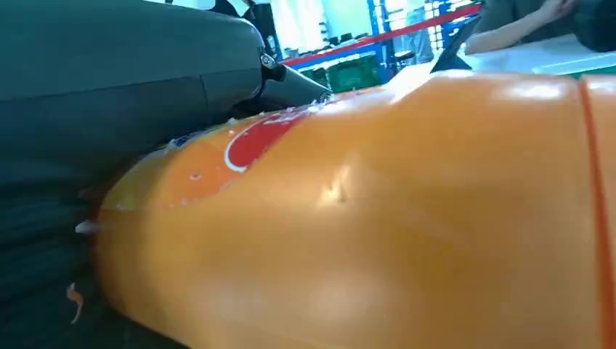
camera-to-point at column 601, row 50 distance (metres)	0.616
